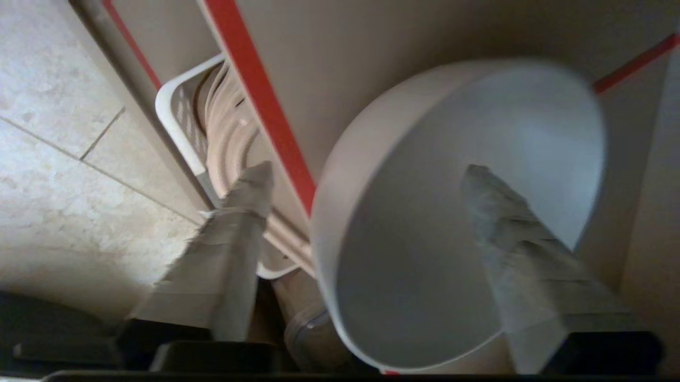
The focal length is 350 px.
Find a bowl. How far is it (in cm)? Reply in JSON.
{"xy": [457, 223], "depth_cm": 15.9}
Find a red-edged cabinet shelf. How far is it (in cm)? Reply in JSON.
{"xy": [255, 90], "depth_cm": 12.8}
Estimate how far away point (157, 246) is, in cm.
65.4
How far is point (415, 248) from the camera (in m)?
0.154
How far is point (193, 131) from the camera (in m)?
0.339
